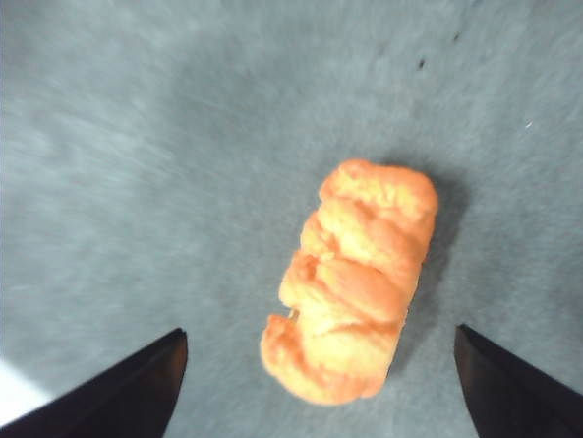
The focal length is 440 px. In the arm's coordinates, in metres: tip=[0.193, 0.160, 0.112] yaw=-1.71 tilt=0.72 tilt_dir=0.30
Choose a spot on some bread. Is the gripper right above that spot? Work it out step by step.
Bread: pixel (353, 281)
Spot straight below the gripper: (376, 347)
Gap right in the picture ≈ -0.008 m
Gap up in the picture ≈ 0.027 m
Picture right, in the arm's axes = (cos(yaw), sin(yaw)) = (cos(-1.71), sin(-1.71)) = (-0.139, -0.990)
Picture up, in the arm's axes = (-sin(yaw), cos(yaw)) = (0.990, -0.139)
Move = gap right · picture right + gap up · picture up = -0.008 · (-0.139, -0.990) + 0.027 · (0.990, -0.139) = (0.028, 0.004) m
New position = tip + move = (0.193, 0.160) + (0.028, 0.004) = (0.221, 0.164) m
Length of the move = √(0.028² + 0.004²) = 0.028 m
Lined up (within 0.02 m)? 0.028 ≥ 0.02, so no
